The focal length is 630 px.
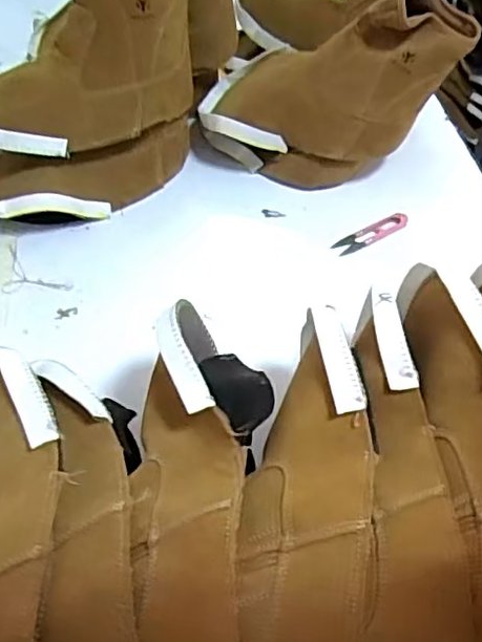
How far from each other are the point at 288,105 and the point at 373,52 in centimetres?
11.1

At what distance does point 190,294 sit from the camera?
63.5 centimetres

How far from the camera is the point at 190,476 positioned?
38.5 cm

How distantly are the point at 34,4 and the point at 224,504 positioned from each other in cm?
97.0

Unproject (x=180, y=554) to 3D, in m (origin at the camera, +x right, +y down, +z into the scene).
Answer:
(-0.033, 0.128, 0.344)

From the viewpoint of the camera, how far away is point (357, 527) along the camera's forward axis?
35.0cm

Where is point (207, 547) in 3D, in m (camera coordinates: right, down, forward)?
(-0.018, 0.125, 0.345)

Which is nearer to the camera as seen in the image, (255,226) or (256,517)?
(256,517)

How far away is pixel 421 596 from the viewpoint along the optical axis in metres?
0.35

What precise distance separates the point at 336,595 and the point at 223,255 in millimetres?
411

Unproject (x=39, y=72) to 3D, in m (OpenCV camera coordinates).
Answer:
(-0.207, -0.255, 0.653)

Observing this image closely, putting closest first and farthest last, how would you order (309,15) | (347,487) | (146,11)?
1. (347,487)
2. (146,11)
3. (309,15)

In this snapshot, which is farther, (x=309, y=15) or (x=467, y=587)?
(x=309, y=15)

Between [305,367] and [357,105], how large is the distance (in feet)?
1.23

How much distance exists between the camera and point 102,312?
24.43 inches

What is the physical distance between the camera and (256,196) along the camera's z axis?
746mm

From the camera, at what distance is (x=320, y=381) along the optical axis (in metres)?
0.42

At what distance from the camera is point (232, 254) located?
2.231 feet

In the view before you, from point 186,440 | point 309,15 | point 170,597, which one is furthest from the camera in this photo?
point 309,15

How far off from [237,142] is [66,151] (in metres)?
0.20

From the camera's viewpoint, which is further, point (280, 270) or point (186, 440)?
point (280, 270)

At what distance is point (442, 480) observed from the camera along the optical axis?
0.39 m

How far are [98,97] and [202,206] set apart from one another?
159 mm
